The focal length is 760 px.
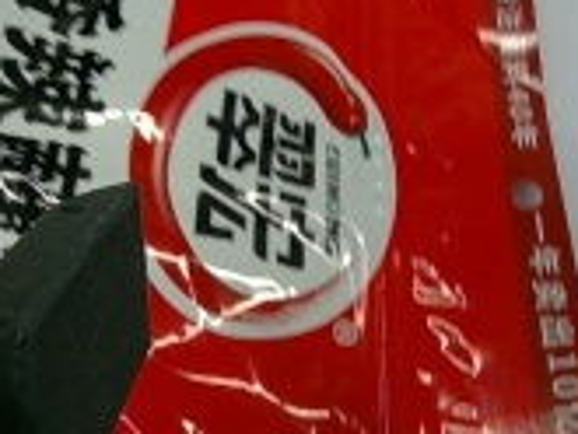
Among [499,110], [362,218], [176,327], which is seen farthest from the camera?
[499,110]

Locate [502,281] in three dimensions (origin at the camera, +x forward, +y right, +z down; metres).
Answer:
(0.173, 0.049, 0.015)

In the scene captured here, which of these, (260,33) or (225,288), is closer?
(225,288)

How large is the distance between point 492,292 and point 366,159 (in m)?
0.044

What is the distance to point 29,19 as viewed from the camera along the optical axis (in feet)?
0.603

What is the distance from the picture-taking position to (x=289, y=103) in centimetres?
19.1

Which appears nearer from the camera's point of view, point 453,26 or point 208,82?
point 208,82

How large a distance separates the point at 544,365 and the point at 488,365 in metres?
0.012

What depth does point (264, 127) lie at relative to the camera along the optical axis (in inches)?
7.30

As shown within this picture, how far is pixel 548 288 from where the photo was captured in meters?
0.172

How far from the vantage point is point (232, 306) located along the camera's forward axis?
16.2cm

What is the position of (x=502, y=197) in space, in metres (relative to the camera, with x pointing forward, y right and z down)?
(0.185, 0.053, -0.005)

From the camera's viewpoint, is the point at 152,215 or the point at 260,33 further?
the point at 260,33

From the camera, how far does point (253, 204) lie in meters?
0.175

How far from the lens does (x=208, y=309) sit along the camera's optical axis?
0.527 feet

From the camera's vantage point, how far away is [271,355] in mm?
158

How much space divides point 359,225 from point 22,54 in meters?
0.088

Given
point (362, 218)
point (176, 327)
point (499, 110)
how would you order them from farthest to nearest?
1. point (499, 110)
2. point (362, 218)
3. point (176, 327)

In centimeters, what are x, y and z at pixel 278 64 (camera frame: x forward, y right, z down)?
(19.6, -0.2, -4.0)

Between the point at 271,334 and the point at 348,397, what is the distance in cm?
2.0

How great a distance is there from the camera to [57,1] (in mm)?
189

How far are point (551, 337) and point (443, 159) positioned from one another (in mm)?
52

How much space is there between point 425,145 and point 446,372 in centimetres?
5.9
